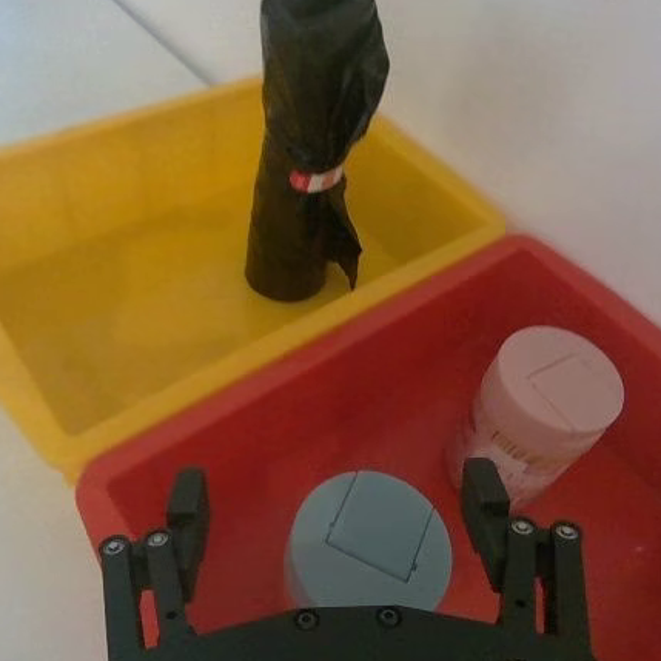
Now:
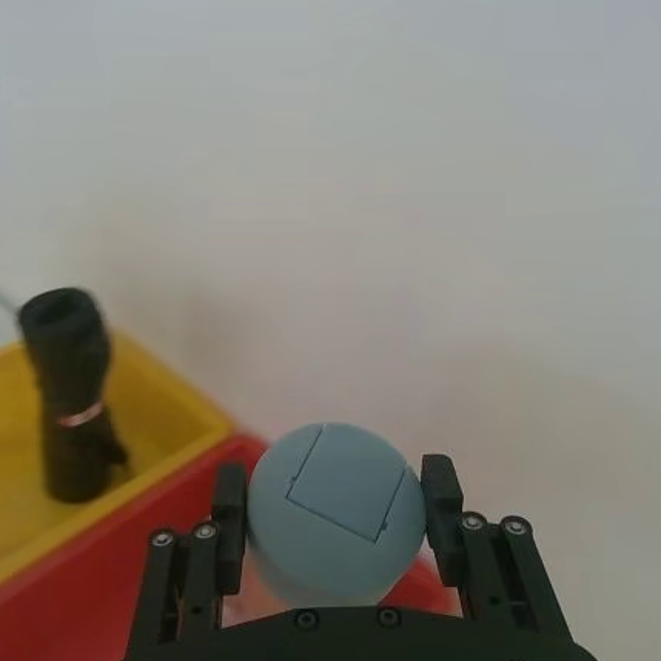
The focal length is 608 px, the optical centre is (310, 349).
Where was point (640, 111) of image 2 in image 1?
out of view
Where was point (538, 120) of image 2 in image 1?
out of view
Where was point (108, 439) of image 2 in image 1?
[343, 221]
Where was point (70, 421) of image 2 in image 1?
[306, 184]
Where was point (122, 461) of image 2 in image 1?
[350, 257]
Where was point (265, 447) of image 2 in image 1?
[556, 258]
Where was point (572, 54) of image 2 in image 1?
out of view
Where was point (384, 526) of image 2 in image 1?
moved
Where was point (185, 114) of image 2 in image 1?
out of view
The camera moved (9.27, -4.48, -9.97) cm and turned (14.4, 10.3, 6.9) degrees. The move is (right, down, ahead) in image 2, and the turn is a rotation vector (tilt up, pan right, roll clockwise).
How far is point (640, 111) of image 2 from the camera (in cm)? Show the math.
Match in image 1: out of view, so can't triangulate
Depth by eye ≈ 20.4 cm
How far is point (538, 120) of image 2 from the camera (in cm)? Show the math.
Match in image 1: out of view, so can't triangulate
Depth by eye ≈ 22.8 cm
